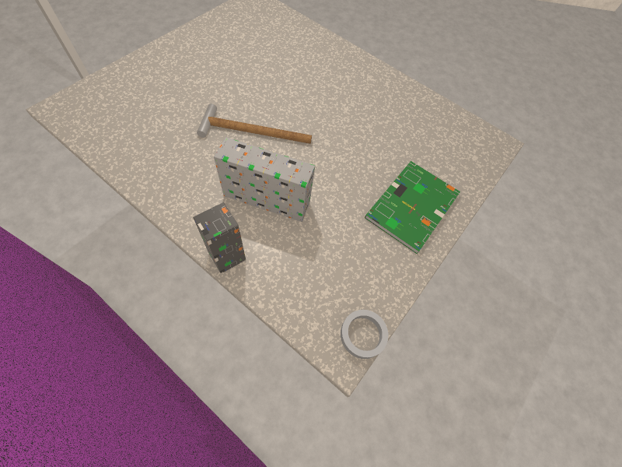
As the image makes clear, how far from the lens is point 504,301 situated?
186.4 cm

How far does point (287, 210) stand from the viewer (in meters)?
0.874

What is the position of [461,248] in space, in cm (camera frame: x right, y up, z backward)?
(86.6, -8.7, -199.2)

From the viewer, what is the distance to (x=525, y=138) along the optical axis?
8.024ft

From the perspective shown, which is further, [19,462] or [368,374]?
[368,374]

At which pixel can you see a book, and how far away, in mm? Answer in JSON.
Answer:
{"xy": [412, 206], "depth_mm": 933}

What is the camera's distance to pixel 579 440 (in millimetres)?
1582

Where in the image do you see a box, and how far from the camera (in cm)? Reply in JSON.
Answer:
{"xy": [264, 178], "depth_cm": 78.5}

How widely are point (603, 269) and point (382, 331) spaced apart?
6.489 ft

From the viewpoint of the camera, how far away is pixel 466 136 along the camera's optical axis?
109.1 cm

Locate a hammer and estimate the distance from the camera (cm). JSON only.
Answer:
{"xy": [246, 128], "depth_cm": 100.4}

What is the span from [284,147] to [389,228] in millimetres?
385

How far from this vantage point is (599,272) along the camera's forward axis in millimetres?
1996

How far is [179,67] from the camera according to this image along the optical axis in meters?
1.129

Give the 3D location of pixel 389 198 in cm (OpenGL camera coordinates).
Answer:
(21.4, 9.4, -93.8)

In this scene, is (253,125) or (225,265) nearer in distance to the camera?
(225,265)

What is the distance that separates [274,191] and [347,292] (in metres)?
0.293

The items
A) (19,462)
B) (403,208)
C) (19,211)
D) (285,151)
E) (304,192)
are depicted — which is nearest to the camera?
(19,462)

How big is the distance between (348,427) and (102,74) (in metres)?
1.645

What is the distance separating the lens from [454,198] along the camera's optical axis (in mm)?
957
